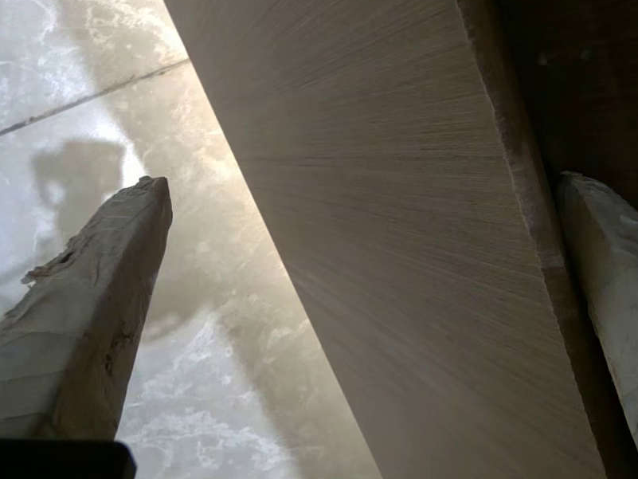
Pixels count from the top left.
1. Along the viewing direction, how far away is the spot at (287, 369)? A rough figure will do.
Approximately 54 cm
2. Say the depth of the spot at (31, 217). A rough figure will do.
Approximately 46 cm
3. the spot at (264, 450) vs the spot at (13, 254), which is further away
The spot at (264, 450)
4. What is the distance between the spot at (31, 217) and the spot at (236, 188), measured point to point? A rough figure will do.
Approximately 18 cm
